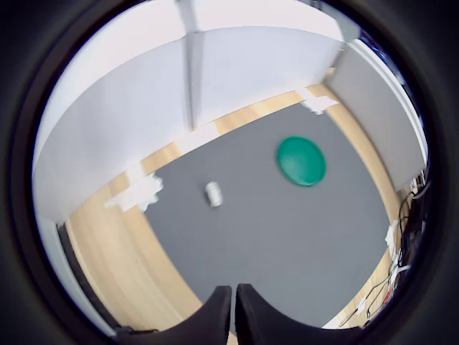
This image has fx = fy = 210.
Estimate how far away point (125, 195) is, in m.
0.256
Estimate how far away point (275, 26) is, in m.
0.162
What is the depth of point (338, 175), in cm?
30.5
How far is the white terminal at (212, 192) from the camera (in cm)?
25.8
